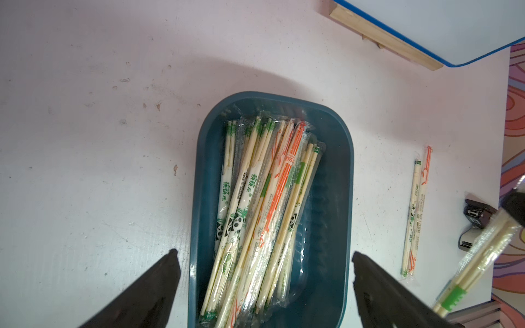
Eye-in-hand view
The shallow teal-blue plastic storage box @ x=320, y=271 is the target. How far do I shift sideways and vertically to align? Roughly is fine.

7 centimeters right / 14 centimeters down

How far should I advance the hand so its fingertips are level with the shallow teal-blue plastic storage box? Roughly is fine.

9 centimeters

